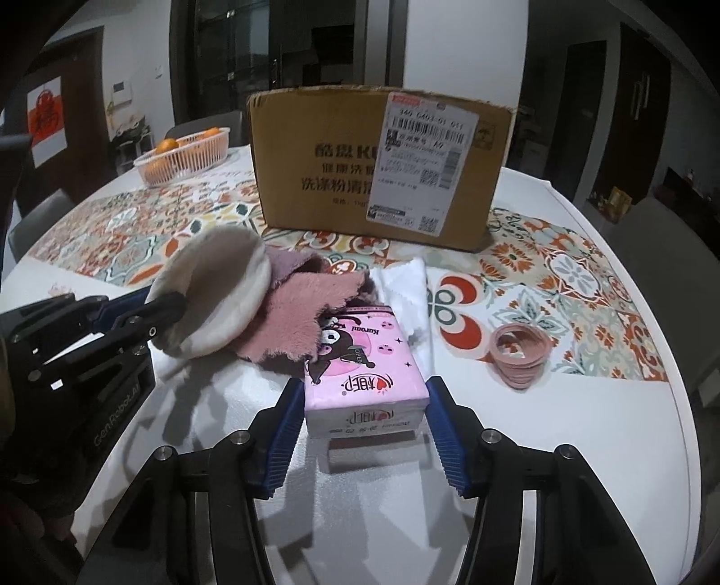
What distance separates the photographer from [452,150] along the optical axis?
0.193 metres

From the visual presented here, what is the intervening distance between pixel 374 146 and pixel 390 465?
0.755ft

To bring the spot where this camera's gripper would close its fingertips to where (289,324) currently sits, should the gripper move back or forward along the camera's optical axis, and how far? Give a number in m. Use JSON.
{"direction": "forward", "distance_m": 0.029}

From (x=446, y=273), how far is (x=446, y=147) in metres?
0.111

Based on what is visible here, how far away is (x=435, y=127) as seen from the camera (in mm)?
181

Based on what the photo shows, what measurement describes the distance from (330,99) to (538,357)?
0.806 ft

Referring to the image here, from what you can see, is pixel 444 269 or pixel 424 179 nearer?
pixel 424 179

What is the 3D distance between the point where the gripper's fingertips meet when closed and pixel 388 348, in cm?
2.1

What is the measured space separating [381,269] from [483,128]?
0.499ft

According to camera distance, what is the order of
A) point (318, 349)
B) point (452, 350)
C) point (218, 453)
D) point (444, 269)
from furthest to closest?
point (444, 269) → point (452, 350) → point (318, 349) → point (218, 453)

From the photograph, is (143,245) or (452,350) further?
(143,245)

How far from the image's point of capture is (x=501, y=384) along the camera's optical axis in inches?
6.41

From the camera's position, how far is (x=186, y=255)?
5.18 inches

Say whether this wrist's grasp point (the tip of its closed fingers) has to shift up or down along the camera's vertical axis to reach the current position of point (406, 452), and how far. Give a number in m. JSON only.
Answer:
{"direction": "down", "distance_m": 0.039}

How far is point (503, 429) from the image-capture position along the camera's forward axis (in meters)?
0.141

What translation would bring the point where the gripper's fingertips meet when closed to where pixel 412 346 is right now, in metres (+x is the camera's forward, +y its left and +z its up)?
(0.051, -0.031, 0.013)

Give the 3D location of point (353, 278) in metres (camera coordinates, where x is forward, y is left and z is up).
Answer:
(0.179, 0.007, 0.020)

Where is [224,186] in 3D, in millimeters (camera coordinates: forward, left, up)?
(397, 238, 211)

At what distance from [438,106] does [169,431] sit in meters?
0.295

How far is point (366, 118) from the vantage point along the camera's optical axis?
0.607 feet

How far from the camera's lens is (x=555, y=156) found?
2.291 metres

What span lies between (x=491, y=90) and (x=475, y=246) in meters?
1.298

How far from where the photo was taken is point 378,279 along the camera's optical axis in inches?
8.81

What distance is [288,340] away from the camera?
146 mm

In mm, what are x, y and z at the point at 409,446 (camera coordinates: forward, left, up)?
(136, -24, -74)

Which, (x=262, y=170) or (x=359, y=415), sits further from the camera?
(x=262, y=170)

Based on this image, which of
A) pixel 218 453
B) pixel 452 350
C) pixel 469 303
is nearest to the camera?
pixel 218 453
